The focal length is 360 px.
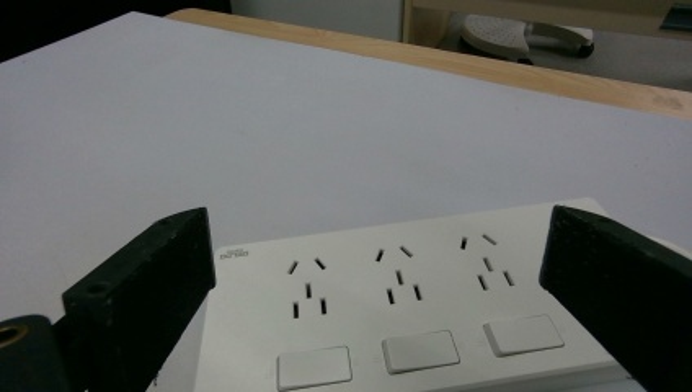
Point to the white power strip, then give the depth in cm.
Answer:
(400,311), 15.7 cm

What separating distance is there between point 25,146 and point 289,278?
29.8 centimetres

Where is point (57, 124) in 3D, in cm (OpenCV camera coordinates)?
(-26.9, -6.6, 32.9)

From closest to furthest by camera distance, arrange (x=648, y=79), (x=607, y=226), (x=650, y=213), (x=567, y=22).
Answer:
1. (x=607, y=226)
2. (x=650, y=213)
3. (x=567, y=22)
4. (x=648, y=79)

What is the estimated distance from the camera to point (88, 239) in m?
0.228

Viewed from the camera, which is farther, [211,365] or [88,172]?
[88,172]

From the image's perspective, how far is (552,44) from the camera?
1.732 metres

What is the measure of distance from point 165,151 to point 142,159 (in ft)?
0.060

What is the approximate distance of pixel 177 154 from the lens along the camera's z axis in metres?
0.287

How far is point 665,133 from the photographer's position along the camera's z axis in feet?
0.900

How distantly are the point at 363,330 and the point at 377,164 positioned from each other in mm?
141

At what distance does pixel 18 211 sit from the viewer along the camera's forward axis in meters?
0.250

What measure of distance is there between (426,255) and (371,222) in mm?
56

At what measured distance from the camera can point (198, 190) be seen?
25.5 centimetres

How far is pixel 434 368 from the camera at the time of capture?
0.140 m

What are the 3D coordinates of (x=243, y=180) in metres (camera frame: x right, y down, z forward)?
(-0.074, -0.011, 0.260)

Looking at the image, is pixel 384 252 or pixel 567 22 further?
pixel 567 22

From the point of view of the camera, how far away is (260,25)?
1.694 feet
